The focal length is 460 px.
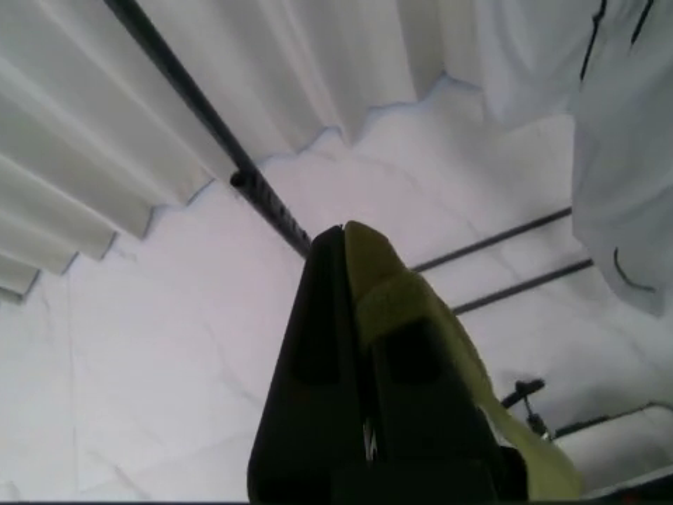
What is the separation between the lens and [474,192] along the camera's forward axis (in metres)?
1.268

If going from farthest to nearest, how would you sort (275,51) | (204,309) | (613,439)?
(204,309) > (275,51) > (613,439)

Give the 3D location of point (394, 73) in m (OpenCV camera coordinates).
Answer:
(0.165, -0.514, 1.302)

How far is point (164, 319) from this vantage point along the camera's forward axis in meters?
1.386

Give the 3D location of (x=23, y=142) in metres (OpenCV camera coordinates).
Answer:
(-0.792, -0.280, 1.082)

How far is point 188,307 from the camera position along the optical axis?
137.8cm

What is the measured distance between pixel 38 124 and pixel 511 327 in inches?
50.88

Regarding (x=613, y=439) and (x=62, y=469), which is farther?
(x=62, y=469)

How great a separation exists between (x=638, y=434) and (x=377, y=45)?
1.044m

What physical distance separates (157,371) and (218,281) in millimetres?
324

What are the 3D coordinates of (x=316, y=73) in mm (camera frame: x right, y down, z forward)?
(-54, -474, 1189)

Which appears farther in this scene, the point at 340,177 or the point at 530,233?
the point at 340,177

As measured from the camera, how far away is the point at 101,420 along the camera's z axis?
51.83 inches

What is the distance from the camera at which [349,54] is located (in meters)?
1.218

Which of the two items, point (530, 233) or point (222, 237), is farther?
point (222, 237)

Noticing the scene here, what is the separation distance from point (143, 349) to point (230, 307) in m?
0.315

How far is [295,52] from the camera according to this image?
3.773 ft

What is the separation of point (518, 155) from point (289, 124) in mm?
654

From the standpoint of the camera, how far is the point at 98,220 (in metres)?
1.443

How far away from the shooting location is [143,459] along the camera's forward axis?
4.068 ft

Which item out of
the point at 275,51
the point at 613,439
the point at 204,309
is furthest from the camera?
the point at 204,309

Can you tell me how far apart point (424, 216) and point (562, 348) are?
1.560 feet

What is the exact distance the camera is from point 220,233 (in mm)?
1446
